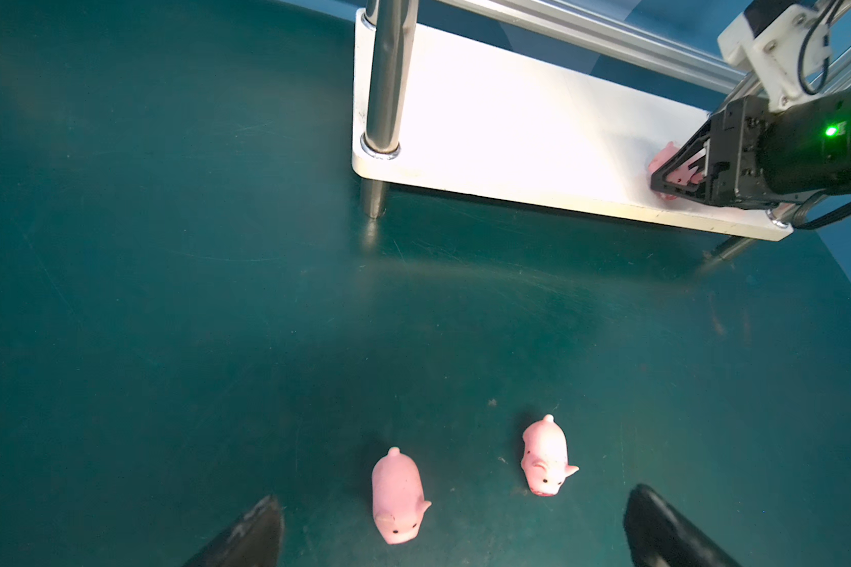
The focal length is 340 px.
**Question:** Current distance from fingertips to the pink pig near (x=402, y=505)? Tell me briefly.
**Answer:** Close to 4.8 inches.

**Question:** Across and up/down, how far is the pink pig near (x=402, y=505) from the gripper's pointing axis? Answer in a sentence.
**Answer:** It's 1.1 inches to the left and 3.8 inches down in the gripper's frame.

